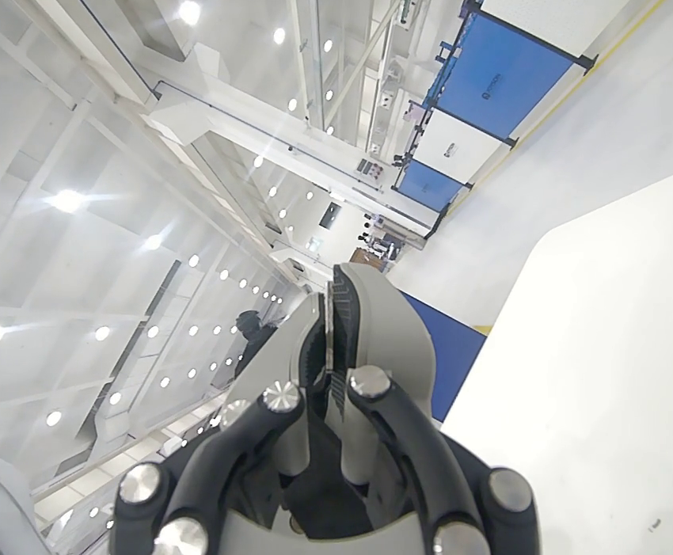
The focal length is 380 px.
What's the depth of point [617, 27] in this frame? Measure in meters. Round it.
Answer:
2.71 meters
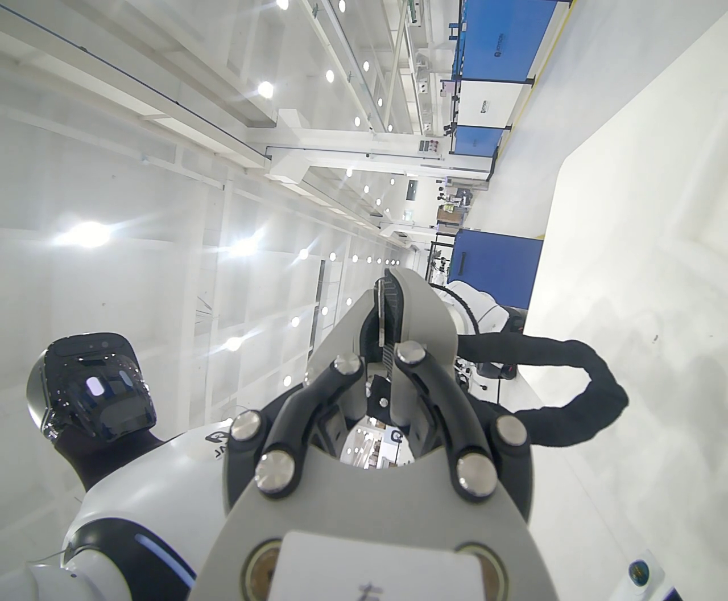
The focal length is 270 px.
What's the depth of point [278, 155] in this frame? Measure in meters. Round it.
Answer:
3.56 meters
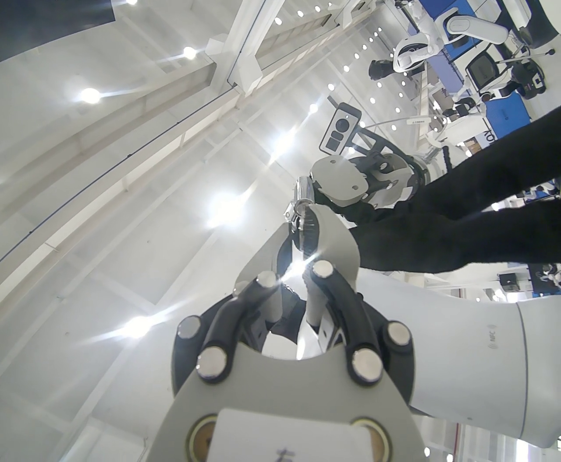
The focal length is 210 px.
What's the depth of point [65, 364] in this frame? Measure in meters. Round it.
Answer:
2.28 meters
